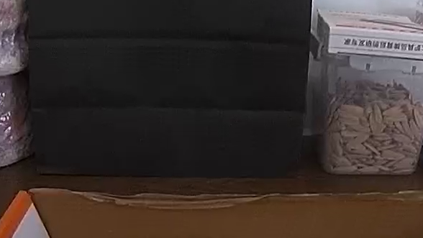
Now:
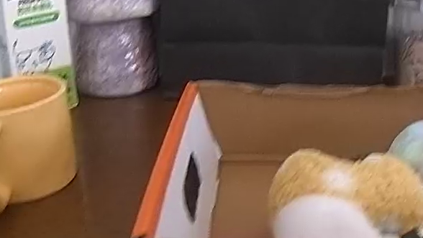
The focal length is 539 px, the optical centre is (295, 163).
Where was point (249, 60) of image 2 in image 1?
[136, 128]
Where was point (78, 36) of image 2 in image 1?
out of view
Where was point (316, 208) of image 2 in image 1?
out of view
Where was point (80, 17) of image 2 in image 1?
out of view
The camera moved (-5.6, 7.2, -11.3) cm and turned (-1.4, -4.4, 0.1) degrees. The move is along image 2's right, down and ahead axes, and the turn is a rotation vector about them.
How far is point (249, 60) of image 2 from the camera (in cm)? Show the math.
Match in image 1: (136, 128)
Lens distortion: too large to triangulate
Depth by eye ≈ 59.2 cm
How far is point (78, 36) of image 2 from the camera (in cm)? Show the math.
Match in image 1: out of view, so can't triangulate
Depth by eye ≈ 58.3 cm
